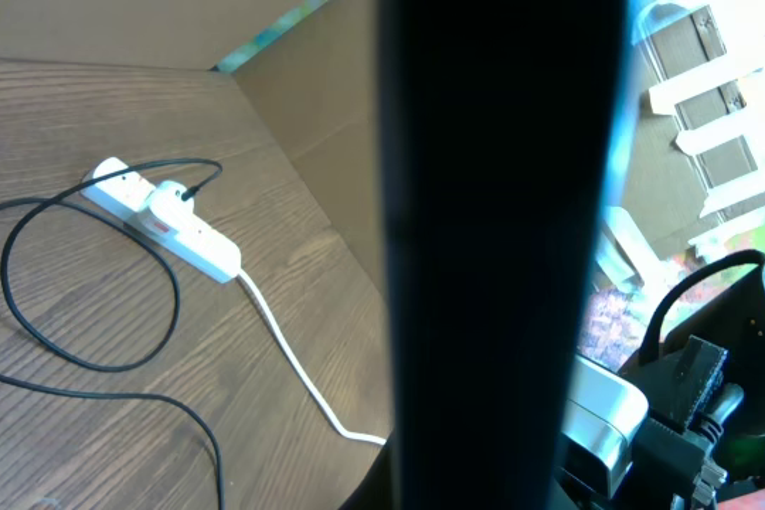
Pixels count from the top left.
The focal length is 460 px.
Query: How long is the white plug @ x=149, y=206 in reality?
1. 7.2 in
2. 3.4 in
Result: 1. 7.2 in
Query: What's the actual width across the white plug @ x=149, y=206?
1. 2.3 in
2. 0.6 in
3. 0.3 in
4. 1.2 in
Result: 1. 2.3 in
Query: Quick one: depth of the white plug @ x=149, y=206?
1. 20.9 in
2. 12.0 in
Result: 1. 20.9 in
